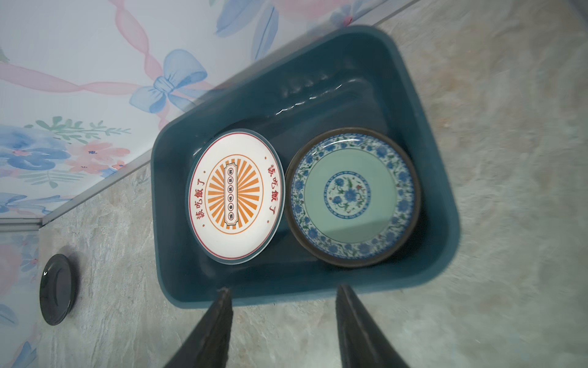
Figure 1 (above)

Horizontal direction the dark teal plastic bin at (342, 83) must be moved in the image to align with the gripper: left.
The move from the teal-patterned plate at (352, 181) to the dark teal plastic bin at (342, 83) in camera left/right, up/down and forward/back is 0.5 cm left, 12.2 cm up and 2.4 cm forward.
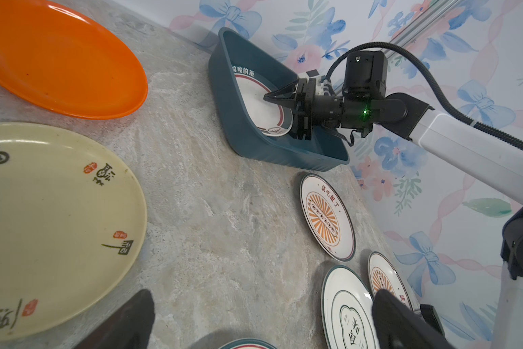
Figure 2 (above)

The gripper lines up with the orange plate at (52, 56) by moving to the left.
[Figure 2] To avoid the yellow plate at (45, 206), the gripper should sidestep right.
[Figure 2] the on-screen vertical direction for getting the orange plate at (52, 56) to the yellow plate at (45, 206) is down
